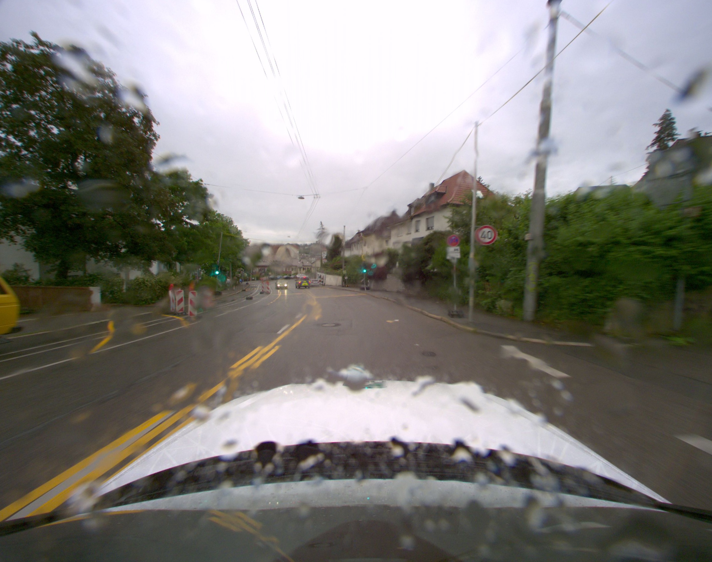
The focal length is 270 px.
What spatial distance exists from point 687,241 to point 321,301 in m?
16.5

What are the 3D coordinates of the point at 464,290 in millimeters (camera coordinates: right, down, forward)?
(5254, 552, 13577)

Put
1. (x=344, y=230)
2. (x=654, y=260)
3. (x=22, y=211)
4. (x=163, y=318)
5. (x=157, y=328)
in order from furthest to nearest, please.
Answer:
1. (x=344, y=230)
2. (x=22, y=211)
3. (x=163, y=318)
4. (x=157, y=328)
5. (x=654, y=260)

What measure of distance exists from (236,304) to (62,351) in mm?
11829

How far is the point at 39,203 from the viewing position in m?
14.8

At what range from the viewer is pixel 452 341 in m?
6.28

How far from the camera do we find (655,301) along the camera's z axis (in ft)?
19.2

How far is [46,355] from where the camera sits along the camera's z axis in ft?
19.0

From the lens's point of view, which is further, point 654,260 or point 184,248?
point 184,248

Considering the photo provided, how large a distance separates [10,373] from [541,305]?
1214 cm

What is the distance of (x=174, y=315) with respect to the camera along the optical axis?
1243 centimetres

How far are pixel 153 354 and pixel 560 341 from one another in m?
8.71

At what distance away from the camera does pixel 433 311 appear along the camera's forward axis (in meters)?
10.8

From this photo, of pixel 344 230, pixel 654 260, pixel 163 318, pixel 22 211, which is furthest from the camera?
pixel 344 230

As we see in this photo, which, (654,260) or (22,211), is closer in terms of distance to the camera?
(654,260)

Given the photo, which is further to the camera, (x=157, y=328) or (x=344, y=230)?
(x=344, y=230)

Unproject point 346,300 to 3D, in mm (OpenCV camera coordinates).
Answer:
(-997, 1460, 18708)

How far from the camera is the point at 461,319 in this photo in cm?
854

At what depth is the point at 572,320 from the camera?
7034 millimetres

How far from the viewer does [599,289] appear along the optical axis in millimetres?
6339

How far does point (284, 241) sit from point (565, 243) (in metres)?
23.7

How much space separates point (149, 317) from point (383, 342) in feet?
37.6

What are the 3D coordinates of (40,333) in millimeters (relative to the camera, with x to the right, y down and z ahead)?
(-10157, 1695, 8439)
